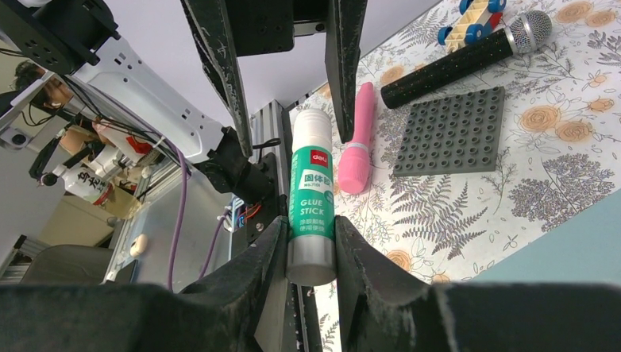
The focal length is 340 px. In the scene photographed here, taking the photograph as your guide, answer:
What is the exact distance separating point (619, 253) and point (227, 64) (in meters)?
0.336

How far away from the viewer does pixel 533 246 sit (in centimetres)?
31.9

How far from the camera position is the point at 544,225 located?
32.4 centimetres

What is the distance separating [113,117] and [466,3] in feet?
2.582

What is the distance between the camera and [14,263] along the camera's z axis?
1988 millimetres

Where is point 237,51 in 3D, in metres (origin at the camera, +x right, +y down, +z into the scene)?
(-0.047, -0.080, 0.221)

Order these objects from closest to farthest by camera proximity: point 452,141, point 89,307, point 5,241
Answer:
point 89,307
point 452,141
point 5,241

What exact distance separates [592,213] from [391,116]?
30.6 cm

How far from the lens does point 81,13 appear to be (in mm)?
397

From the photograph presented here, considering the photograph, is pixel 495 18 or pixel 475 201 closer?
pixel 475 201

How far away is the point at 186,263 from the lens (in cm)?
67.6

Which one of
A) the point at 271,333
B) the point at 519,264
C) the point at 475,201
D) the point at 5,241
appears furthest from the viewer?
the point at 5,241

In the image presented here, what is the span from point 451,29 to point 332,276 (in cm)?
51.4

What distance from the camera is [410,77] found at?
0.520 m

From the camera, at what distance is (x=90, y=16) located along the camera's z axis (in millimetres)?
404

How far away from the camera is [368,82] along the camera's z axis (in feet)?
2.012

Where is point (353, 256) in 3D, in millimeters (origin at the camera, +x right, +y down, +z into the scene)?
(12, 22, 95)

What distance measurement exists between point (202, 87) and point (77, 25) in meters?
0.425

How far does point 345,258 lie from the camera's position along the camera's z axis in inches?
4.03

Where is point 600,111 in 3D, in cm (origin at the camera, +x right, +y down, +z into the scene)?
(30.3, -6.7, 35.2)

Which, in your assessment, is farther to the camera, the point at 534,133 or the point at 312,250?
the point at 534,133

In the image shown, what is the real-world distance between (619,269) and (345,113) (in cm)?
27.0

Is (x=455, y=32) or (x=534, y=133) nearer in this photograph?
(x=534, y=133)
